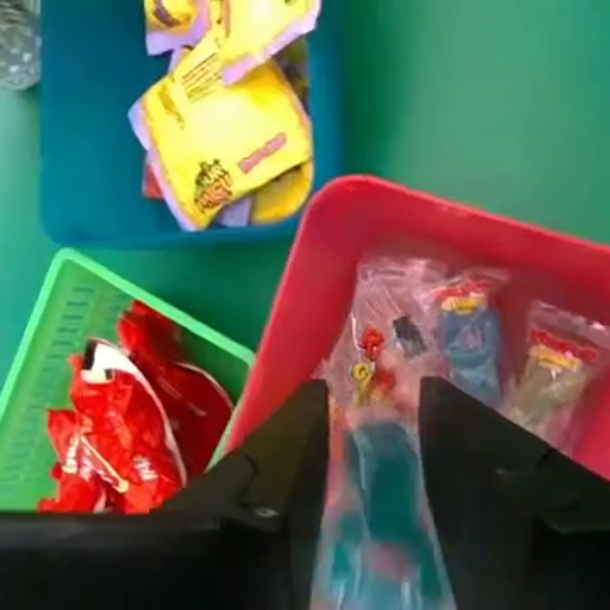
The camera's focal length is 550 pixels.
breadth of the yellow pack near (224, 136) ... 0.078 metres
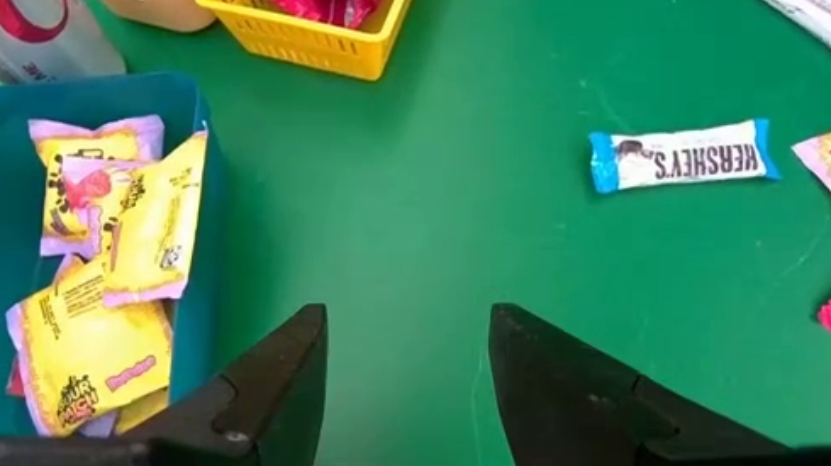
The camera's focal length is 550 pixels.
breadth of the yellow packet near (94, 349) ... 0.078 metres
